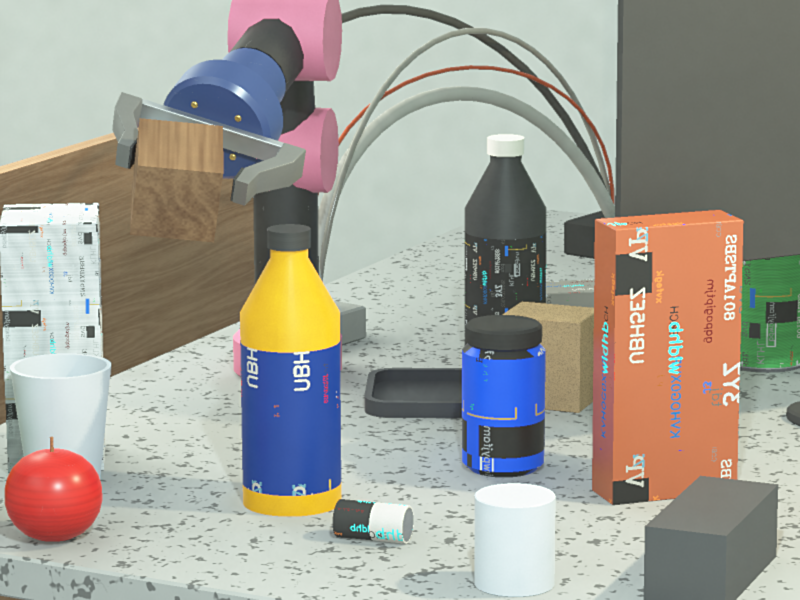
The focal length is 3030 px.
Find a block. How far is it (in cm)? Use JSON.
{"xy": [177, 180], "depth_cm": 210.3}
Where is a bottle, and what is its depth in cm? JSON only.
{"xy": [290, 384], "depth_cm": 208.8}
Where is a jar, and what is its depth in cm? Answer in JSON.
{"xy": [503, 396], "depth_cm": 218.0}
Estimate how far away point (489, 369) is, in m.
2.18
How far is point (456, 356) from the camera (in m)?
2.55
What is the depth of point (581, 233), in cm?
291.4
